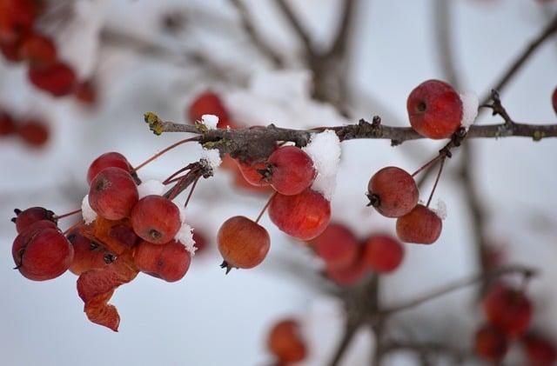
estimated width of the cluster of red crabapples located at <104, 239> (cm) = 4.2
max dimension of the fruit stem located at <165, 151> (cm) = 1.8
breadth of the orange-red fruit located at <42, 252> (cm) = 1.5
